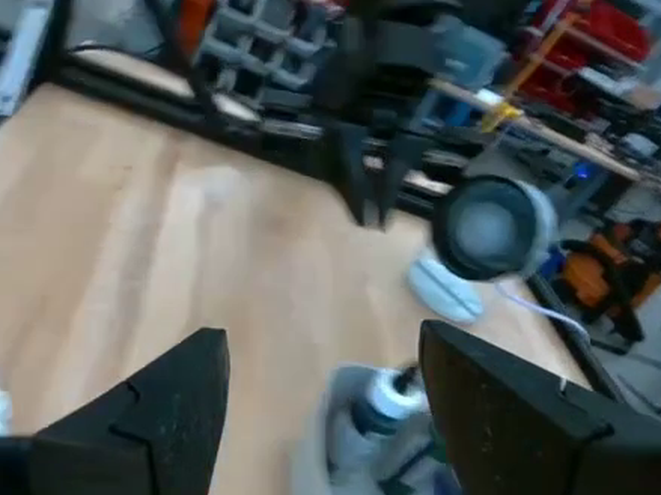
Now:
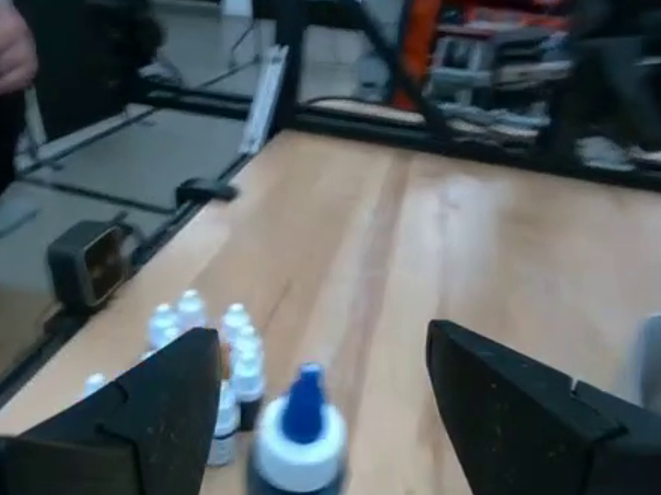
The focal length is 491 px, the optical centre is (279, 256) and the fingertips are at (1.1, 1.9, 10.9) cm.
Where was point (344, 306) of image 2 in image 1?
[101, 326]
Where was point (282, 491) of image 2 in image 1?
out of view
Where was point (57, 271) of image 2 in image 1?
out of view
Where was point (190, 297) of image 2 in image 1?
out of view
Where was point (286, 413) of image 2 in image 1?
out of view
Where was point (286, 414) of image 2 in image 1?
out of view
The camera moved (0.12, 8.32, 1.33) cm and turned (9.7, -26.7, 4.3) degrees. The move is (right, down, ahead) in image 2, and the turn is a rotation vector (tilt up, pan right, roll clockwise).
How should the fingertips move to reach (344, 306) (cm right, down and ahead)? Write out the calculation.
In image 1: (101, 326)
Lens distortion: small
Without the rotation = (101, 326) rotated by (-9.7, 26.7, -4.3) degrees = (344, 414)
Disparity in y = 414 - 306 = 108 px
Pixels from centre = 414 - 256 = 158 px
Depth = (focal length × move down - pixels from centre × move ahead) / disparity = (491 × 8.32 - 158 × 1.33) / 108 = (4085.12 - 210.14) / 108 = 3874.98 / 108 = 35.9 cm
Right of the camera = (x - centre x) × depth / focal length = (344 - 279) × 35.9 / 491 = 4.8 cm
Down from the camera = (y - centre y) × depth / focal length = (306 - 256) × 35.9 / 491 = 3.7 cm
Offset = (right, down, depth) - fingertips = (4.8, 3.7, 35.9) - (1.1, 1.9, 10.9) = (3.7, 1.8, 25.0) cm
Would closing now pinch that exact spot? no
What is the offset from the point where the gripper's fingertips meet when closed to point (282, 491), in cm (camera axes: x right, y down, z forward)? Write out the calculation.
In image 1: out of view, so can't triangulate
Estimated depth ≈ 15.2 cm
Right of the camera = (x - centre x) × depth / focal length = (282 - 279) × 15.2 / 491 = 0.1 cm
Down from the camera = (y - centre y) × depth / focal length = (491 - 256) × 15.2 / 491 = 7.3 cm
Offset = (right, down, depth) - fingertips = (0.1, 7.3, 15.2) - (1.1, 1.9, 10.9) = (-1.0, 5.4, 4.3) cm
Would closing now pinch that exact spot? no
